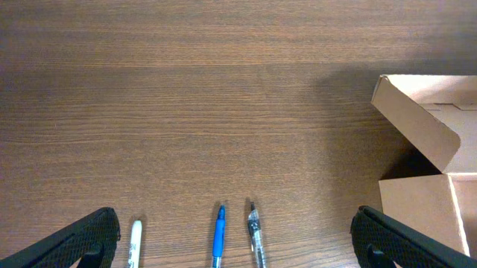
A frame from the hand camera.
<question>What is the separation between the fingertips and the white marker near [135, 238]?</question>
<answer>233 millimeters.</answer>
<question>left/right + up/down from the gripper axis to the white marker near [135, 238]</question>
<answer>Left 120 millimeters, down 157 millimeters.</answer>
